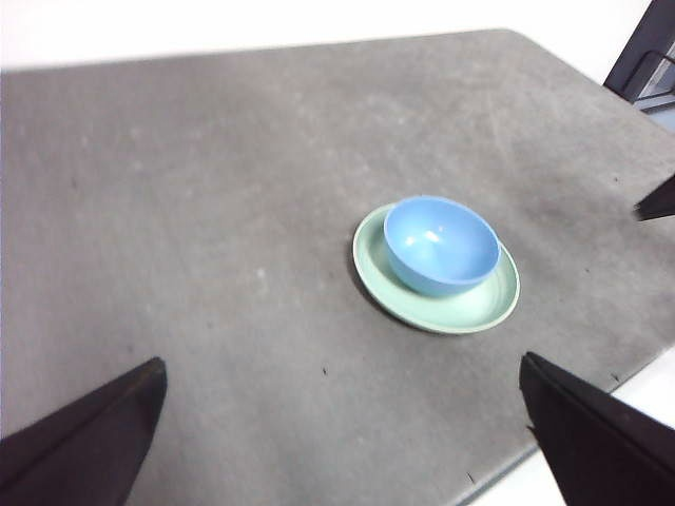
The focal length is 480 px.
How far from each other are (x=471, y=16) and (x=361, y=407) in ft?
3.35

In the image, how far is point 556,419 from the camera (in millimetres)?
103

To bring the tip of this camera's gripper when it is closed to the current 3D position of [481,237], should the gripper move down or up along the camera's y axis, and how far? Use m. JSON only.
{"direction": "up", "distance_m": 0.048}

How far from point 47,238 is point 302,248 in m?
0.27

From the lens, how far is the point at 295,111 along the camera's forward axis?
77.1cm

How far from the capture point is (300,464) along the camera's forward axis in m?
0.40

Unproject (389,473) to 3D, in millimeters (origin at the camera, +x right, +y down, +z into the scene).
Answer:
(37, 187, 408)

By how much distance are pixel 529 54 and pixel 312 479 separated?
1.07m

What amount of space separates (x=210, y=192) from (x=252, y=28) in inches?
16.39

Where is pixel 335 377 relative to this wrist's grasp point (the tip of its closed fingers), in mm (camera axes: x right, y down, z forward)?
(-10, 90, 337)

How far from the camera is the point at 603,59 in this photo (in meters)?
1.59

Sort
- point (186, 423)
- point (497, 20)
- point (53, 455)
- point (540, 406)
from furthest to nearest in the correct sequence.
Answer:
point (497, 20) > point (186, 423) > point (540, 406) > point (53, 455)

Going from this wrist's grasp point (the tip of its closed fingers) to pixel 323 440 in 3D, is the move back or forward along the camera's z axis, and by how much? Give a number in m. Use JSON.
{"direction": "forward", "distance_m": 0.295}

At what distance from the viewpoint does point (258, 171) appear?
2.148 ft

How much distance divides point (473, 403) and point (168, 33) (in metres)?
0.73

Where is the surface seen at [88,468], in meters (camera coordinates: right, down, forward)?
(-0.049, 0.041, 0.091)

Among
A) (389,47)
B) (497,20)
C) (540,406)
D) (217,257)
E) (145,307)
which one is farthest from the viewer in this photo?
(497,20)

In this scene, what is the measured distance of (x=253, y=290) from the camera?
51.3cm

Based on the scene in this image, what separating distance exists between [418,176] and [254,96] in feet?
0.98

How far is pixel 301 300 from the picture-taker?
515 millimetres

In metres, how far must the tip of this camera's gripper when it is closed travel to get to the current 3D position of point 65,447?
0.06

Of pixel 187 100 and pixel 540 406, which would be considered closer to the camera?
pixel 540 406

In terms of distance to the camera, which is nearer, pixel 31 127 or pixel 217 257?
pixel 217 257

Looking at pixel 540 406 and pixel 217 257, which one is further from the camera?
pixel 217 257

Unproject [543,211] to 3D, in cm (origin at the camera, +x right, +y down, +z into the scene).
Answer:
(29.2, -6.2, 71.0)

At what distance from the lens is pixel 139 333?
0.46 metres

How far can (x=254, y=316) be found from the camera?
1.611 ft
